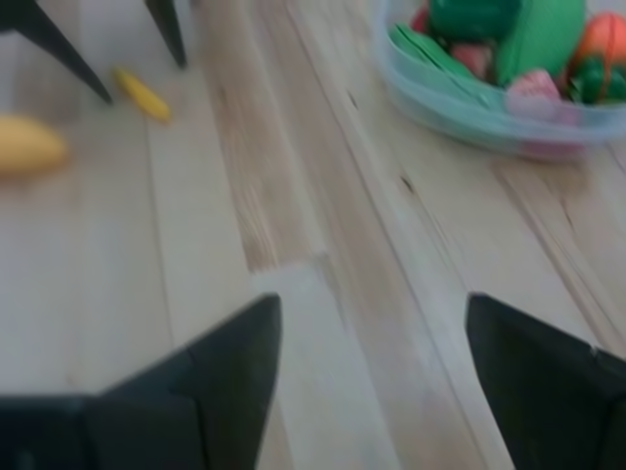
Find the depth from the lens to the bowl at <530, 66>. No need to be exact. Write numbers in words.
Twenty-four centimetres

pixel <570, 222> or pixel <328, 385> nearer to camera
Pixel <328, 385>

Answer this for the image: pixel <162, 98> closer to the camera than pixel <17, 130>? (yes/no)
No

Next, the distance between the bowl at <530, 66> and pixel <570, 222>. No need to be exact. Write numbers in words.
Nine centimetres

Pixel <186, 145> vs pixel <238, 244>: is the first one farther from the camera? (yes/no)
Yes

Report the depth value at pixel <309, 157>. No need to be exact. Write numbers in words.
Twenty-seven centimetres

